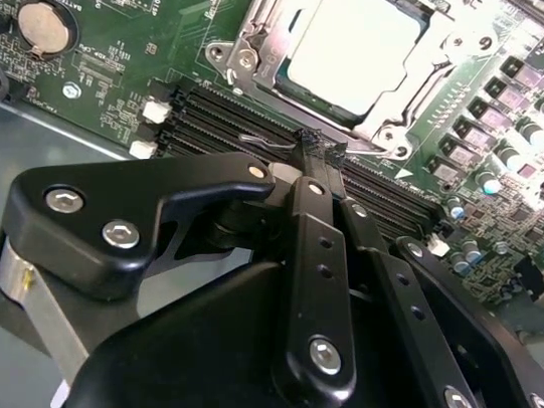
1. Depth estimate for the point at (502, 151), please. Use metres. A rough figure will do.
Approximately 0.18 metres
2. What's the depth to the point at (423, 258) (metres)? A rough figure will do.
Approximately 0.12 metres
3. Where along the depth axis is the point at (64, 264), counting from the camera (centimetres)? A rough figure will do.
Approximately 7 centimetres
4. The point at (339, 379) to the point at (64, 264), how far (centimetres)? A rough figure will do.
Approximately 5 centimetres
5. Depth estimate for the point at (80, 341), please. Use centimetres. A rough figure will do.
Approximately 6 centimetres
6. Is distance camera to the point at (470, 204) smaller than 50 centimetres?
Yes
